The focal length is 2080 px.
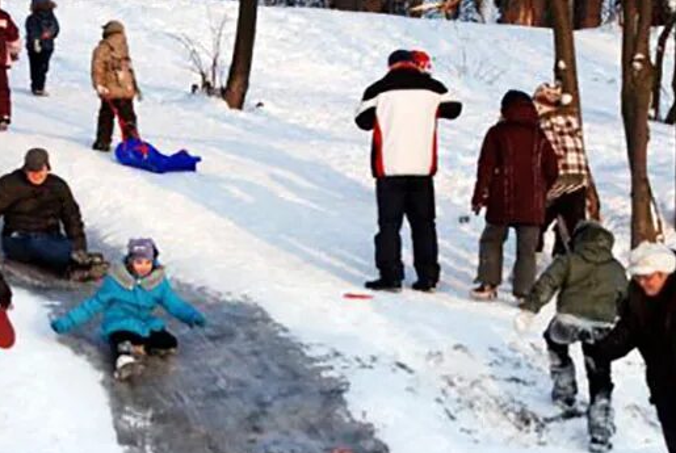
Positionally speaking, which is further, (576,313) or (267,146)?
(267,146)

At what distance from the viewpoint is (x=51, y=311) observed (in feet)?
49.7

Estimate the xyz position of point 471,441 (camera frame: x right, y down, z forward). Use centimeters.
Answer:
(87, 139, 1349)

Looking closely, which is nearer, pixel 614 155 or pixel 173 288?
pixel 173 288

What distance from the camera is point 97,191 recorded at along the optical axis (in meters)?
18.7

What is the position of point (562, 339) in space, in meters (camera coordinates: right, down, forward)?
(1.51, 0.76, 14.01)

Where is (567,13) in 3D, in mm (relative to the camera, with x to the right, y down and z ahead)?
(2142, -1983, 19442)

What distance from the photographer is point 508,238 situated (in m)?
19.3

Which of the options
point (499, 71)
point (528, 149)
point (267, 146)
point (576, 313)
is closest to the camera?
point (576, 313)

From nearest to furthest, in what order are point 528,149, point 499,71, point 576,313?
point 576,313 < point 528,149 < point 499,71

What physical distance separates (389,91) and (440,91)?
42 cm

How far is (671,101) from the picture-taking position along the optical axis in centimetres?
2896

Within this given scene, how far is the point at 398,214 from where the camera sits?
645 inches

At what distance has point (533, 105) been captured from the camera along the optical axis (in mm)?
16694

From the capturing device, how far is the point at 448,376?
14.5 metres

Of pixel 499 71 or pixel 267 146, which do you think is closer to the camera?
pixel 267 146

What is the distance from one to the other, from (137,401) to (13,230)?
3221 mm

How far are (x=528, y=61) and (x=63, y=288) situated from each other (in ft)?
51.2

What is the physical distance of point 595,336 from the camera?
546 inches

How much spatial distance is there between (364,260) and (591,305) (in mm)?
4231

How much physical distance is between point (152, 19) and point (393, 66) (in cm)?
1473

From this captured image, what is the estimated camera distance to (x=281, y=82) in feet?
93.0

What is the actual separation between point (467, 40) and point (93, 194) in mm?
13580
